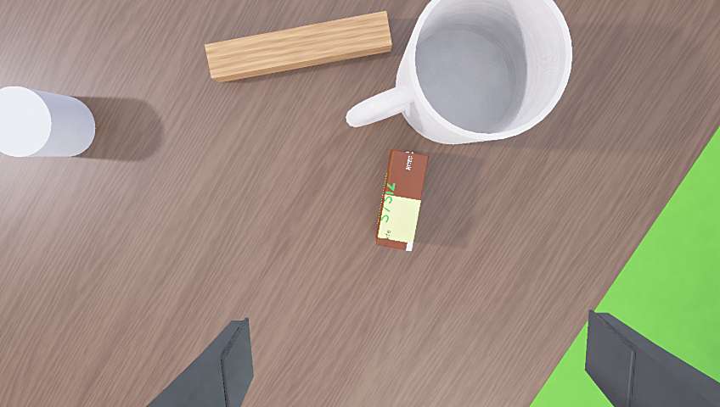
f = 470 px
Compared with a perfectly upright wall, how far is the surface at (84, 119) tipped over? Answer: 0 deg.
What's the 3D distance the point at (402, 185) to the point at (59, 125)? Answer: 213 mm.
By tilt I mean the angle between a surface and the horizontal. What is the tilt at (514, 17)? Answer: 90 deg.
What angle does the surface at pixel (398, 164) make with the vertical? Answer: 90 deg.
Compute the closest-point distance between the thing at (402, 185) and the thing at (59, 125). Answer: 204 mm.
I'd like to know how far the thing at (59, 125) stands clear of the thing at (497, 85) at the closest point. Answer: 176 mm.
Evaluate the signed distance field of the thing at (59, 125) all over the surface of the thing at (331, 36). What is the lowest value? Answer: 91 mm.
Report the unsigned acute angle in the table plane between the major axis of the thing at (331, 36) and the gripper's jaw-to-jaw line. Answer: 8 deg.
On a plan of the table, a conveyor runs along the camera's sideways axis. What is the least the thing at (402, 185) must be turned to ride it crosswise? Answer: 5 deg.
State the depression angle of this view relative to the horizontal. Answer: 84 deg.
